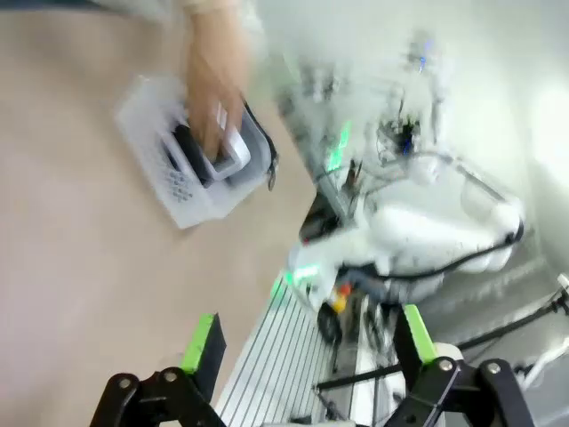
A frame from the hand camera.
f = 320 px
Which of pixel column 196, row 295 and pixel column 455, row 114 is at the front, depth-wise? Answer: pixel column 196, row 295
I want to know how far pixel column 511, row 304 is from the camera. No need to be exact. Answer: about 2.6 meters
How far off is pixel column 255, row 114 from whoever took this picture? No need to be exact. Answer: about 0.9 meters
